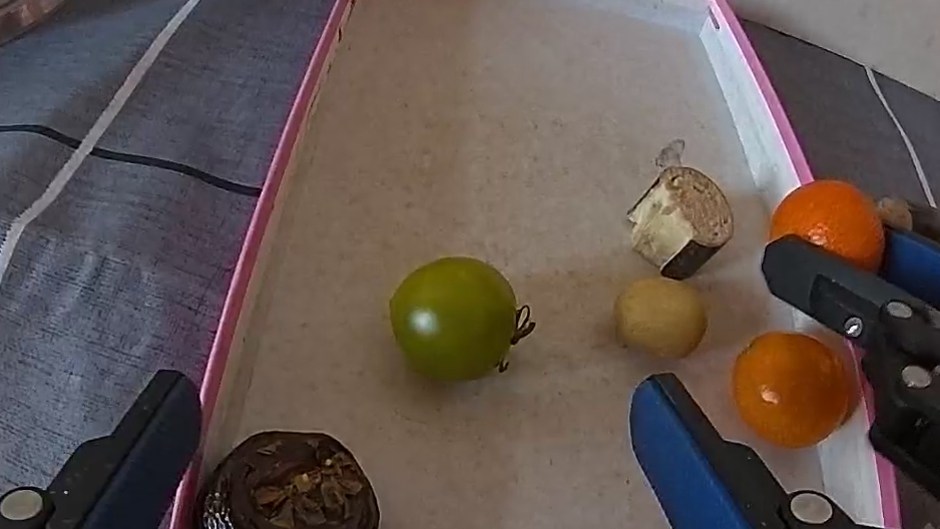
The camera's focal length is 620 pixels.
> After turning the image 90 degrees clockwise, is the green tomato at (454,319) below or above the small pale round fruit at (659,319)?
above
> If a scanner read the photo column by column starting from the left, which would it reach first: the cut brown chunk or the green tomato at (454,319)?
the green tomato
> If the robot visits the cut brown chunk first and then the dark brown wrinkled fruit at (289,520), which way does it travel between them, left or right?
left
> Should someone behind the camera, looking the same way, grab the dark brown wrinkled fruit at (289,520) with their left or right hand if they want to reach across their body?
right
